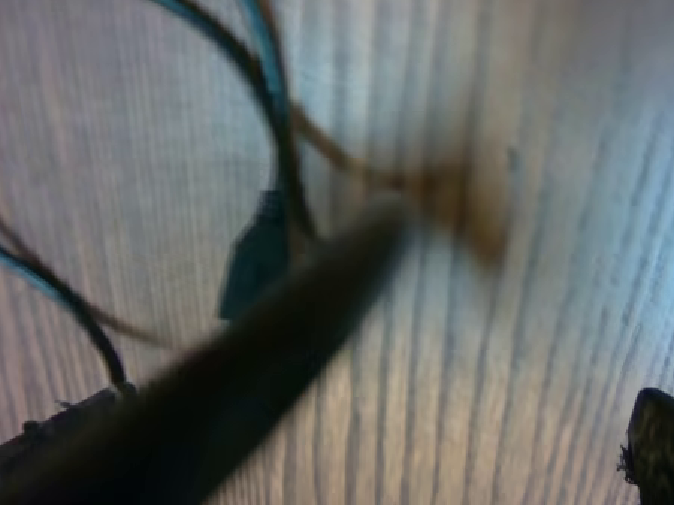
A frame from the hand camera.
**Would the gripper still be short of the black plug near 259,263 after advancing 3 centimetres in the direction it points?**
Yes

